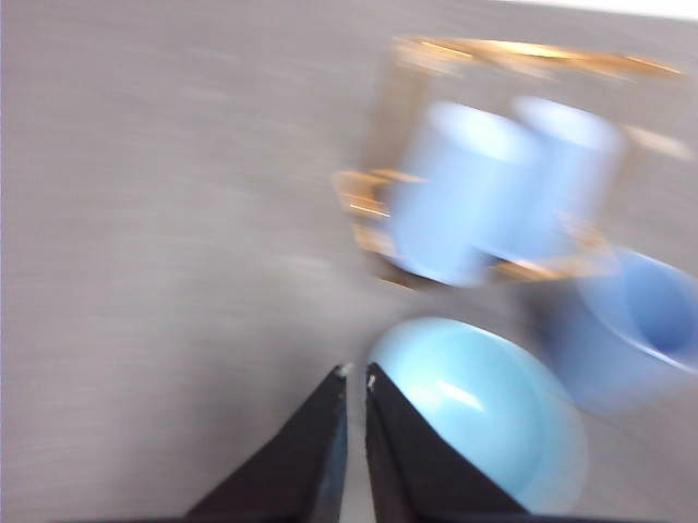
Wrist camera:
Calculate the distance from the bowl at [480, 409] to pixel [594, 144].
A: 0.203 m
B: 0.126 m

A

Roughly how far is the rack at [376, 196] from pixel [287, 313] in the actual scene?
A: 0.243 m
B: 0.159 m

B

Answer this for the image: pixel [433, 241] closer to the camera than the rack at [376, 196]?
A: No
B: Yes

B

